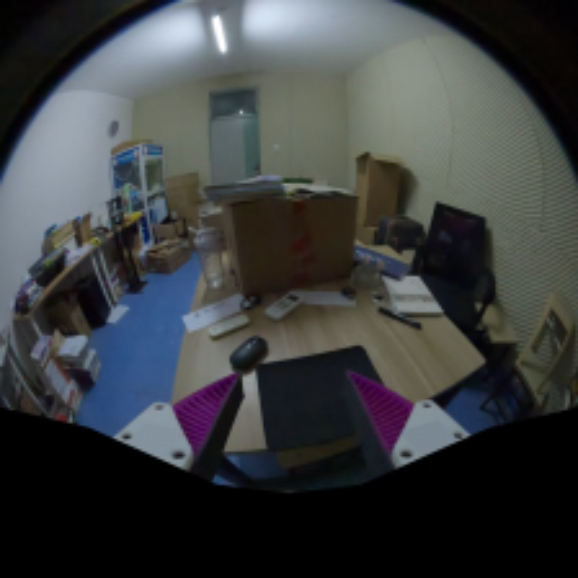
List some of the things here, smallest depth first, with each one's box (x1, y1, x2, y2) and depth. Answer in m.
black mouse pad: [258, 346, 382, 452]; 0.393 m
black computer mouse: [230, 335, 268, 372]; 0.484 m
white remote control: [209, 315, 250, 338]; 0.607 m
white paper sheet: [183, 294, 243, 333]; 0.636 m
large cardboard box: [224, 196, 359, 297]; 0.664 m
white remote control: [266, 292, 302, 320]; 0.674 m
open notebook: [382, 276, 444, 315]; 0.684 m
clear plastic bottle: [194, 227, 224, 289]; 0.700 m
white paper sheet: [297, 292, 356, 307]; 0.728 m
black office chair: [413, 204, 495, 351]; 1.270 m
white paper sheet: [106, 304, 129, 325]; 1.907 m
large cardboard box: [356, 152, 403, 227]; 1.961 m
large cardboard box: [147, 240, 191, 274]; 2.517 m
large cardboard box: [165, 173, 206, 227]; 2.933 m

